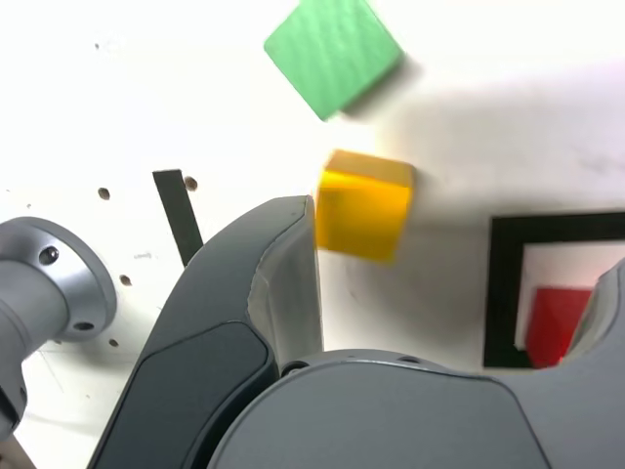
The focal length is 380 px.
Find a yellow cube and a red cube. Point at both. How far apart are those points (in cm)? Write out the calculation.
Yellow cube: at (363, 218), depth ≈ 17.1 cm
Red cube: at (557, 323), depth ≈ 18.3 cm
Offset across the image ≈ 10.8 cm
Depth offset = 18.3 − 17.1 = 1.2 cm
Straight-line distance = √(offset across the image² + depth offset²) = √(10.8² + 1.2²) = 10.9 cm
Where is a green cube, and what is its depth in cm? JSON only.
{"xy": [334, 54], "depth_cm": 14.4}
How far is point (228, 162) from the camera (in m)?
0.22
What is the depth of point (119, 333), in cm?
30.3
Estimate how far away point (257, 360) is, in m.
0.07
